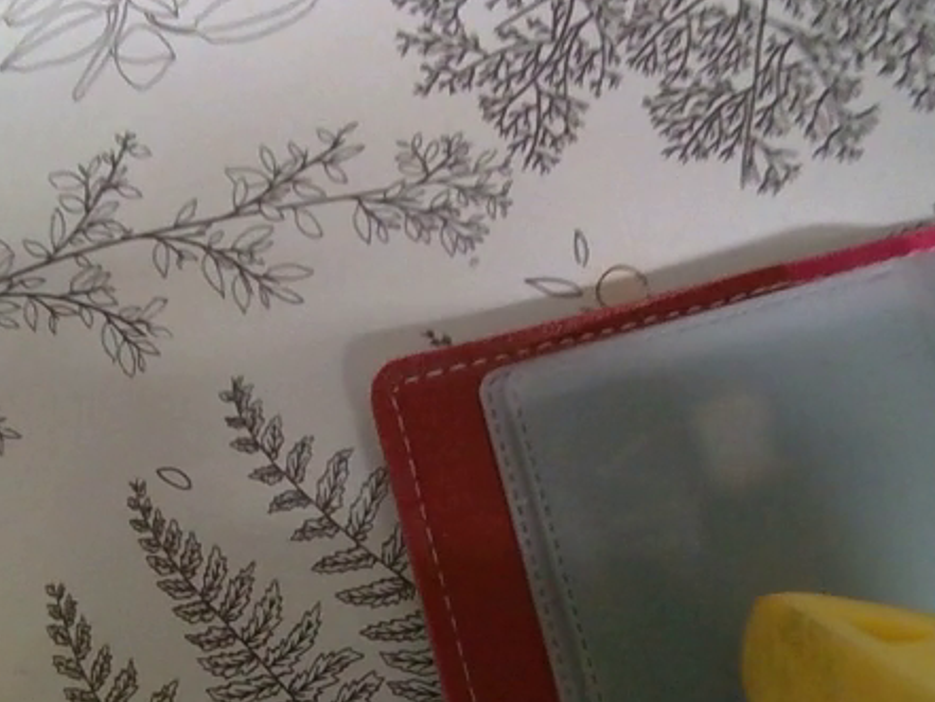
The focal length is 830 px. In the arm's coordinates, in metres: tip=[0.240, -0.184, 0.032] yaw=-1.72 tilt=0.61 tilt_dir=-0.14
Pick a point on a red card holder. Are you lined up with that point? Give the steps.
Red card holder: pixel (503, 700)
Where the gripper would land, going straight down: (396, 600)
Error right in the image ≈ 0.014 m
Error up in the image ≈ -0.012 m
Image right, in the arm's axes = (cos(yaw), sin(yaw)) = (cos(-1.72), sin(-1.72)) = (-0.149, -0.989)
Image up, in the arm's axes = (-sin(yaw), cos(yaw)) = (0.989, -0.149)
Move = error right × image right + error up × image up = 0.014 × (-0.149, -0.989) + (-0.012) × (0.989, -0.149) = (-0.014, -0.012) m
Goal = tip + move = (0.240, -0.184) + (-0.014, -0.012) = (0.226, -0.196) m
Length of the move = √((-0.014)² + (-0.012)²) = 0.018 m
Lined up (within 0.02 m)? 0.018 < 0.02, so yes
